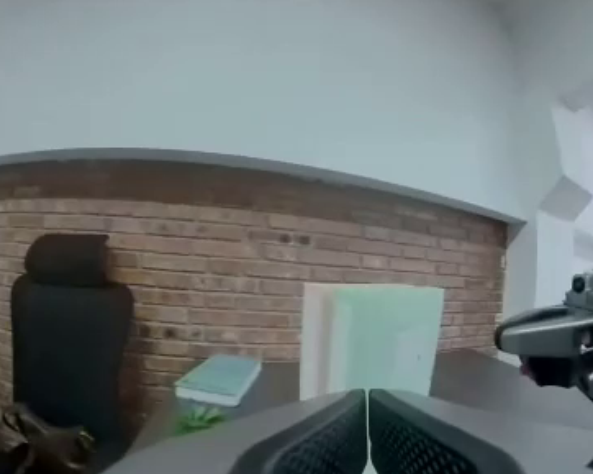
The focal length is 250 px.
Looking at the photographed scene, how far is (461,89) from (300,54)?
761 mm

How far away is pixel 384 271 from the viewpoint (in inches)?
36.83

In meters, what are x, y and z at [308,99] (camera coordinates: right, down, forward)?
(0.025, -0.486, 0.841)

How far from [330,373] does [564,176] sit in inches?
52.40

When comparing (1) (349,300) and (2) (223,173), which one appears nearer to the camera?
(1) (349,300)

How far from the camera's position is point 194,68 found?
0.816m

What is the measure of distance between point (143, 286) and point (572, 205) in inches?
79.60

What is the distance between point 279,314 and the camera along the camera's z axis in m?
0.881

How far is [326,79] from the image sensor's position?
0.859m

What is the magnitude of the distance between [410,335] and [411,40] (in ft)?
4.278

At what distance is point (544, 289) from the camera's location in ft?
2.619

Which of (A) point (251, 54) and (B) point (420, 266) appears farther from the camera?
(B) point (420, 266)

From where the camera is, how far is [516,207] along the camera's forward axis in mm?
906

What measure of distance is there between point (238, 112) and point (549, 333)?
3.068ft

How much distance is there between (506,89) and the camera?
1.003 meters

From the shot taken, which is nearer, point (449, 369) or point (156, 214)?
point (449, 369)

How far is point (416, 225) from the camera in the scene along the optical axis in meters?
0.975

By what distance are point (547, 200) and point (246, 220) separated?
1391 mm

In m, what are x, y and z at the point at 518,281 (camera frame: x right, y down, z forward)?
(1.111, 0.203, 0.910)

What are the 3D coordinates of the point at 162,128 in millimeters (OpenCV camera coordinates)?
(-443, -350, 783)

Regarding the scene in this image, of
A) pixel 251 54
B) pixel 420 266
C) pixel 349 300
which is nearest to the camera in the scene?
pixel 349 300

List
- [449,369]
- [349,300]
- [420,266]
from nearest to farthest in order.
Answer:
[349,300], [449,369], [420,266]

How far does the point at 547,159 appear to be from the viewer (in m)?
0.792
